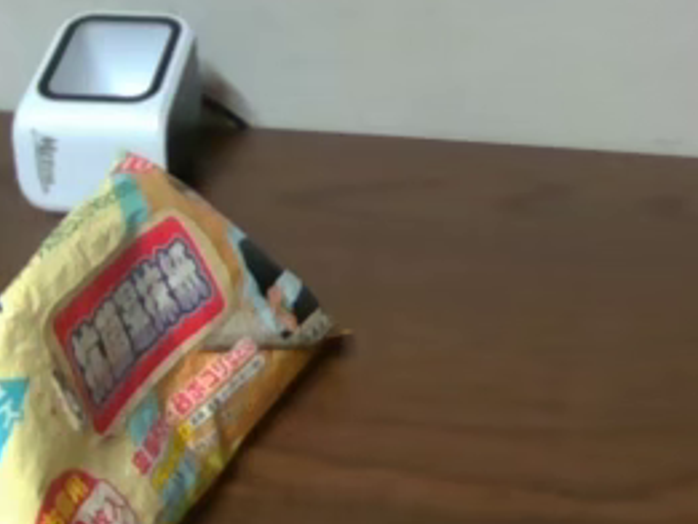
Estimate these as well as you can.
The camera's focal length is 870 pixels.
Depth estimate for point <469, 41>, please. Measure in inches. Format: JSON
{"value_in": 23.0}

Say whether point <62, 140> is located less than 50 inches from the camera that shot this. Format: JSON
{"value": true}

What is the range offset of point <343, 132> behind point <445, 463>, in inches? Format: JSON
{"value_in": 11.5}

